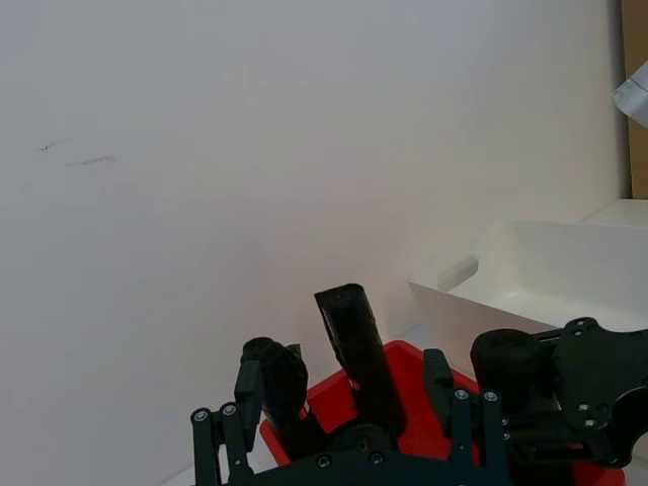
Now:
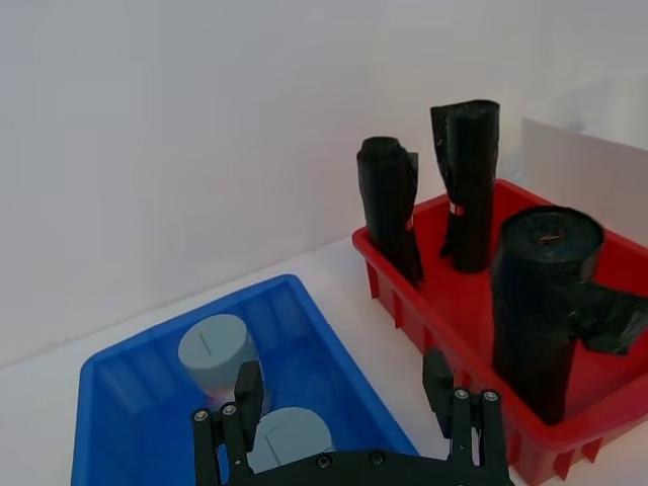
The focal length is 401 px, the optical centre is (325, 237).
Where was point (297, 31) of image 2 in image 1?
[191, 248]
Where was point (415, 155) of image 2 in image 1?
[297, 346]
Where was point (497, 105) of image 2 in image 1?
[362, 289]
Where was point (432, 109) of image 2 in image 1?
[315, 295]
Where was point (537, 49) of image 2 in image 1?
[415, 214]
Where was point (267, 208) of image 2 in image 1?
[188, 403]
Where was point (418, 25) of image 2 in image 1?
[301, 220]
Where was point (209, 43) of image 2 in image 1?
[111, 274]
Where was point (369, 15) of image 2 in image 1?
[254, 223]
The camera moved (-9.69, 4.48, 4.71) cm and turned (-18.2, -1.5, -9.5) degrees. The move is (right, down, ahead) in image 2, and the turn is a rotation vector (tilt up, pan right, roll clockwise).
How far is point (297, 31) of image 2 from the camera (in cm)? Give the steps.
In image 1: (191, 248)
Lens distortion: small
Without the rotation = (191, 248) rotated by (18.2, 1.5, 9.5) degrees = (207, 95)
Shift in x = 207 - 297 = -90 px
Pixels from centre = 207 - 325 = -118 px
Depth = (focal length × move right - pixels from centre × move ahead) / shift = (401 × (-9.69) - (-118) × 4.71) / (-90) = (-3885.69 - (-555.78)) / (-90) = -3329.91 / (-90) = 37.0 cm
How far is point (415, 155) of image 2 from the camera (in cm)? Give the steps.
In image 1: (297, 346)
Lens distortion: small
Without the rotation = (297, 346) rotated by (18.2, 1.5, 9.5) degrees = (302, 212)
Shift in x = 302 - 415 = -113 px
Pixels from centre = 302 - 325 = -23 px
Depth = (focal length × move right - pixels from centre × move ahead) / shift = (401 × (-9.69) - (-23) × 4.71) / (-113) = (-3885.69 - (-108.33)) / (-113) = -3777.36 / (-113) = 33.4 cm
